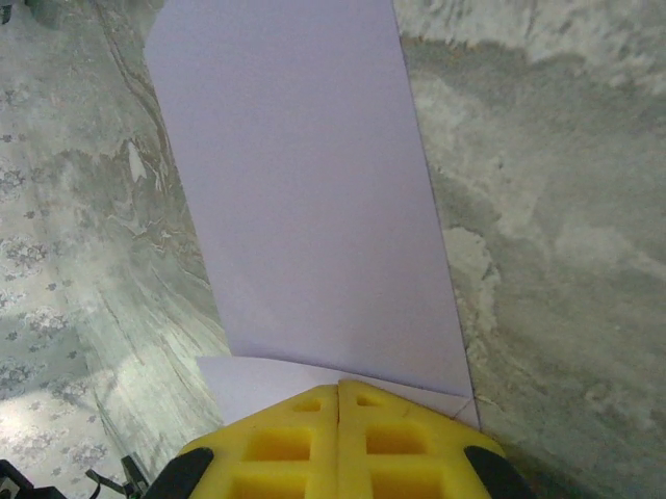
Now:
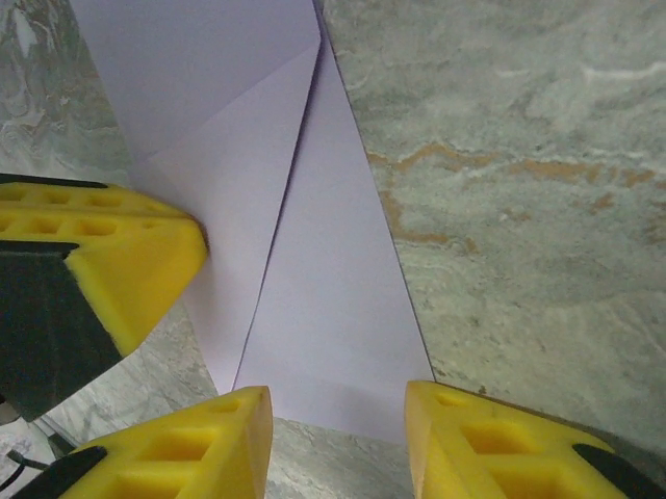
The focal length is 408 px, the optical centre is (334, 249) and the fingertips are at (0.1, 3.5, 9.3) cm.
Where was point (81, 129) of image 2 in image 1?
[179, 265]
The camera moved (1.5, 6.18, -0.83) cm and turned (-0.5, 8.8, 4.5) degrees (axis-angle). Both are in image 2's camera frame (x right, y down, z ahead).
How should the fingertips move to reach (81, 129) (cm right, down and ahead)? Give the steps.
In image 1: (179, 265)
Lens distortion: small
Without the rotation = (179, 265) rotated by (0.5, -8.8, -4.5) degrees = (104, 278)
Shift in y = 278 − 129 = 149 px
Pixels from centre = 278 − 249 = 29 px
Depth = (focal length × move down − pixels from centre × move ahead) ÷ shift = (408 × 6.18 − 29 × (-0.83)) ÷ 149 = (2521.44 − (-24.07)) ÷ 149 = 2545.51 ÷ 149 = 17.1 cm
Right of the camera ≈ -10.8 cm
Down from the camera ≈ -5.1 cm
Offset = (right, down, depth) − fingertips = (-10.8, -5.1, 17.1) − (0.1, 3.5, 9.3) = (-10.9, -8.6, 7.8) cm
Between the fingers? no
